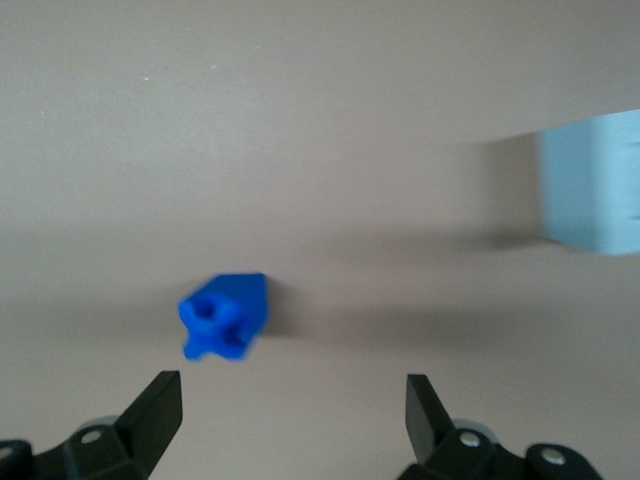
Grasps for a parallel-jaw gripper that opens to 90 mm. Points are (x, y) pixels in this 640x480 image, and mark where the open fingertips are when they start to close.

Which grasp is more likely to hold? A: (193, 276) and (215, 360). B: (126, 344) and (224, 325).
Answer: A

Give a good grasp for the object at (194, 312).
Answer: [[224, 262], [235, 370]]

